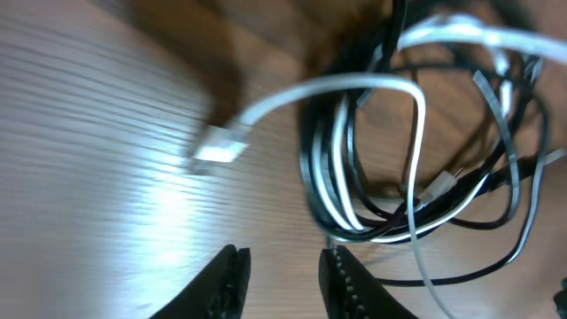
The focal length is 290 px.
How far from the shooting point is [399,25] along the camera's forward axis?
11.7 cm

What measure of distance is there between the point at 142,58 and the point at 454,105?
0.496ft

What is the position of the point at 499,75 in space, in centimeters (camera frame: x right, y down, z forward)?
(11.4, -4.5, 15.2)

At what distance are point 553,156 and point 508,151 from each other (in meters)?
0.063

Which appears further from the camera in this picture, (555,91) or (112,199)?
(555,91)

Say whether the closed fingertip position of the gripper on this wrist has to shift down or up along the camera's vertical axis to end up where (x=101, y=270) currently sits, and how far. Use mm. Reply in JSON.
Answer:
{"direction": "down", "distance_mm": 21}

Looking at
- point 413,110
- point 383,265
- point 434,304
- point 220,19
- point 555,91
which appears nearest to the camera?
point 220,19

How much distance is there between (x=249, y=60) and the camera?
10.9 cm

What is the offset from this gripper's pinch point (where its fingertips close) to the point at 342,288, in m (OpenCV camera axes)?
(0.016, 0.000, -0.020)

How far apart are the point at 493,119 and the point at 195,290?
0.186 metres

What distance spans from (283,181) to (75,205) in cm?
9.1

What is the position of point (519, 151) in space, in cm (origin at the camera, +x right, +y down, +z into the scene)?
(16.1, -0.6, 19.6)

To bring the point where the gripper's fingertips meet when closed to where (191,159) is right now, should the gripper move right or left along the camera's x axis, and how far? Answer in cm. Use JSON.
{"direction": "left", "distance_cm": 3.9}

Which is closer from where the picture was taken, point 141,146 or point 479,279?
point 141,146

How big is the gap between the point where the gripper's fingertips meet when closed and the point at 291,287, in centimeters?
11.7

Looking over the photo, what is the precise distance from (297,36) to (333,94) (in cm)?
3.0

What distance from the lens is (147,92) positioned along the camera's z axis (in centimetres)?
10.4

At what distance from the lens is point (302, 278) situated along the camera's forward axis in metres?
0.196

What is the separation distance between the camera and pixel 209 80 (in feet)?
0.356

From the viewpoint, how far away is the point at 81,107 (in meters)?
0.100

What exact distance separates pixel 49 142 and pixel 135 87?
0.122 feet

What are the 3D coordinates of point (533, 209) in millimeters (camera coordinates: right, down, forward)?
(218, 44, 250)

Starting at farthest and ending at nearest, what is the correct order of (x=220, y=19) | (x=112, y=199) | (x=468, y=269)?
(x=468, y=269) > (x=112, y=199) > (x=220, y=19)

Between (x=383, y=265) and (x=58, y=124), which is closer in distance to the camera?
(x=58, y=124)

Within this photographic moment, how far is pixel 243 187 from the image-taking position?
0.140 meters

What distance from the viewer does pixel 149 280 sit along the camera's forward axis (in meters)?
0.154

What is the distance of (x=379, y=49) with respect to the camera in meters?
0.121
